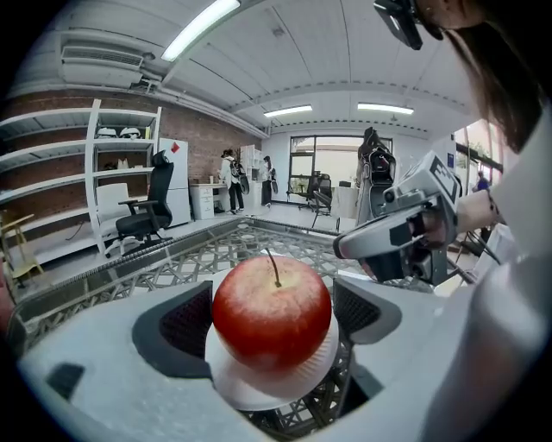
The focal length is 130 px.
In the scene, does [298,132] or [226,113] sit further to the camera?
[298,132]

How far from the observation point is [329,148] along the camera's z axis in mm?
4167

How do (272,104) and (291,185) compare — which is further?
(291,185)

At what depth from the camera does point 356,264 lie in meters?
0.225

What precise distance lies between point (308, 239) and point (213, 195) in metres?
3.430

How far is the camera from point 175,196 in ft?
6.272

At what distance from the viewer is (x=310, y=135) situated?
425.8cm

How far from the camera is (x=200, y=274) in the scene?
17.7cm

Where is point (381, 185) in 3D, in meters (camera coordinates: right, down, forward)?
(1.167, -0.366, 1.207)

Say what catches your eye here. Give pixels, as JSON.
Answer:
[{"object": "plate", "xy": [272, 389]}, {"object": "apple", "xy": [272, 311]}]

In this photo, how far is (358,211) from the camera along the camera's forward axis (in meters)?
1.542

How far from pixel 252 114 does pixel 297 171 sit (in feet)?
8.374

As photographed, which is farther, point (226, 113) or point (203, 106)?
point (226, 113)

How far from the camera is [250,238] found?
0.314m

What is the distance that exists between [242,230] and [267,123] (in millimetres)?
5117

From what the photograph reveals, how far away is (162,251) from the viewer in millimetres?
204

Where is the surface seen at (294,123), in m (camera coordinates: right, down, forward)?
(0.624, -3.359, 4.009)

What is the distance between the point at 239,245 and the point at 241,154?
432.4 cm
